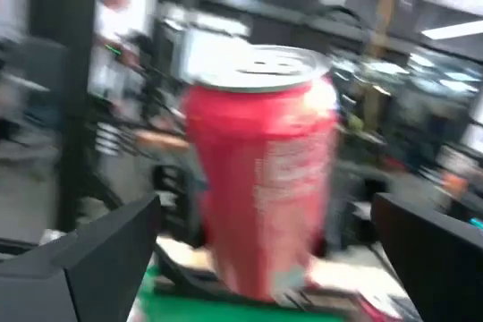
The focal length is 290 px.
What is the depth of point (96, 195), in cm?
49.5
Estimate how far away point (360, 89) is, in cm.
393.0
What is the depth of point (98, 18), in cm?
43.5
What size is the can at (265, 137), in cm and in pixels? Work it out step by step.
True span ≈ 12.6 cm
Edges: (249, 47), (293, 287)
Apparent span = √((293 − 249)² + (287 − 47)²) = 244 px
